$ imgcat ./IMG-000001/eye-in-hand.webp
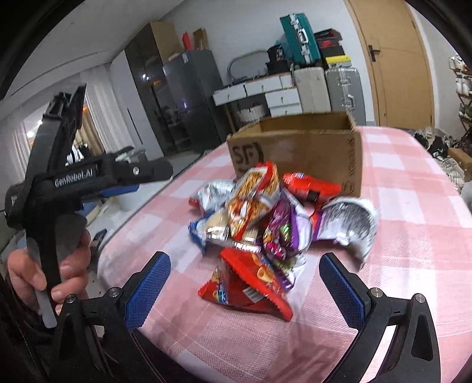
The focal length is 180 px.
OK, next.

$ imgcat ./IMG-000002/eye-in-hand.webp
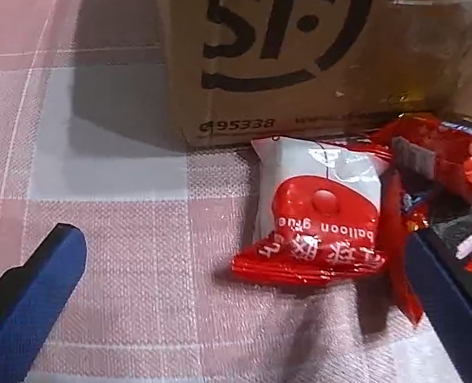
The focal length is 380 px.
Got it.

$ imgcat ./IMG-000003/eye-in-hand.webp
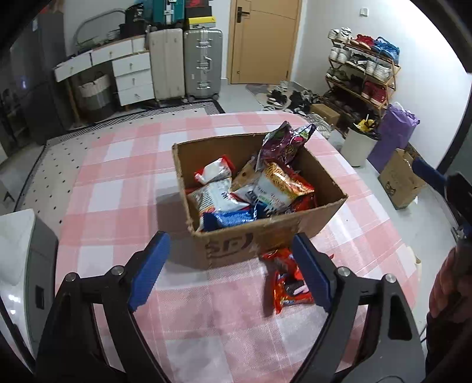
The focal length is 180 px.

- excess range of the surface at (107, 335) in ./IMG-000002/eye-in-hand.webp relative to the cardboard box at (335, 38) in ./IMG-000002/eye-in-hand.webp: 2.0 cm
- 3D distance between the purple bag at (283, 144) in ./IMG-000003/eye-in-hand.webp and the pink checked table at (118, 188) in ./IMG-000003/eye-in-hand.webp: 34.3 cm
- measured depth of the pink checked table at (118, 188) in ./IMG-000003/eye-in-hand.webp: 34.6 cm
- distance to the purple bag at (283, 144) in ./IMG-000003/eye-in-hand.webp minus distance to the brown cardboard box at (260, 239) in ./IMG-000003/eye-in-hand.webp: 5.1 cm
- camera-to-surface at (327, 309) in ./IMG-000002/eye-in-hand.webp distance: 15.4 cm
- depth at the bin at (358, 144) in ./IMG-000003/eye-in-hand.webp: 112.3 cm
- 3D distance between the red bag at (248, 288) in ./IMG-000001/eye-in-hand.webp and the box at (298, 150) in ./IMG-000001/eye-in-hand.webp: 18.0 cm
